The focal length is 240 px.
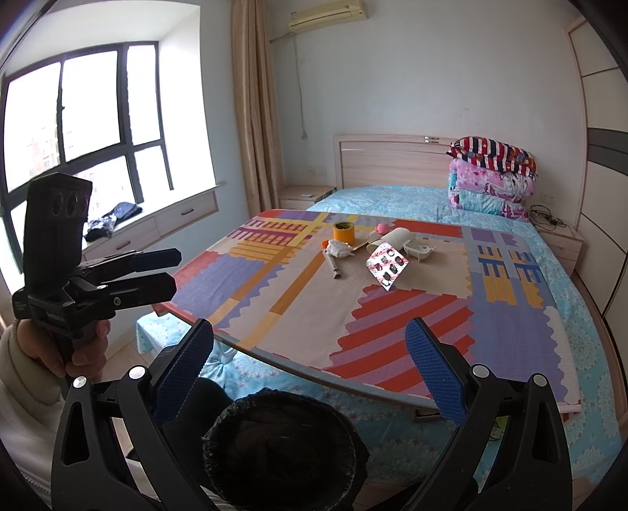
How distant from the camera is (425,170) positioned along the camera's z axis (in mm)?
1784

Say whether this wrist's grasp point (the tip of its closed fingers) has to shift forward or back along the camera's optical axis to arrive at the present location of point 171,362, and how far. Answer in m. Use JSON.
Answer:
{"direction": "back", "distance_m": 0.056}

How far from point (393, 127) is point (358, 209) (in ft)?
3.038

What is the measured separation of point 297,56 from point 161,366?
2.641 metres

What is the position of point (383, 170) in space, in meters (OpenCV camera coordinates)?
(0.613, -0.762, 1.965)

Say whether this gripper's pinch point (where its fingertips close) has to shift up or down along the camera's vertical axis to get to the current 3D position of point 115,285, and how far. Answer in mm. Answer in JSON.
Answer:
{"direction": "up", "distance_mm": 19}

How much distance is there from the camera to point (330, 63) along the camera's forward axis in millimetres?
1693

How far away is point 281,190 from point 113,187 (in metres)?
1.651

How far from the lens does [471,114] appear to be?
1365 millimetres

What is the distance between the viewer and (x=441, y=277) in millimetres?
381

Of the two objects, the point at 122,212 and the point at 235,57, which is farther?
the point at 235,57

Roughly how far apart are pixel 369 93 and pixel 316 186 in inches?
41.87

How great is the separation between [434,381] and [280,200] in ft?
7.222

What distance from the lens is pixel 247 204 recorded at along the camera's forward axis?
6.775ft

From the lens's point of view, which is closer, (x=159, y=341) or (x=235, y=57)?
(x=159, y=341)

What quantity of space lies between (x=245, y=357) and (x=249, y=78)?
2.018 meters

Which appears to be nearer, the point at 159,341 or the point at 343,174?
the point at 159,341

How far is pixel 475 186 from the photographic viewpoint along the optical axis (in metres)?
1.275

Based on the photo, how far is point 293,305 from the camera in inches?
14.70

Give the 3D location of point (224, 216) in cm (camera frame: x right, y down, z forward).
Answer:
(-72.9, -32.8, 187.2)

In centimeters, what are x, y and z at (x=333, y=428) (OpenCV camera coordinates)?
(3.1, 27.1, 31.0)

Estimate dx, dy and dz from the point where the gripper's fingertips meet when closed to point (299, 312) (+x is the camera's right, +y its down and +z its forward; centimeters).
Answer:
(-2.3, 4.8, 22.9)

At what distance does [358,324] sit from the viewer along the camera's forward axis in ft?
1.057

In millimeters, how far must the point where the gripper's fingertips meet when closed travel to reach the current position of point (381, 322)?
220

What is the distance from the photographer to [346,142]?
2008 millimetres

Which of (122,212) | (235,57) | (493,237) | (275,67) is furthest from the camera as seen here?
(275,67)

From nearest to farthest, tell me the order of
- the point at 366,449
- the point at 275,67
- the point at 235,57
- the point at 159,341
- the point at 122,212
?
the point at 366,449 → the point at 159,341 → the point at 122,212 → the point at 235,57 → the point at 275,67
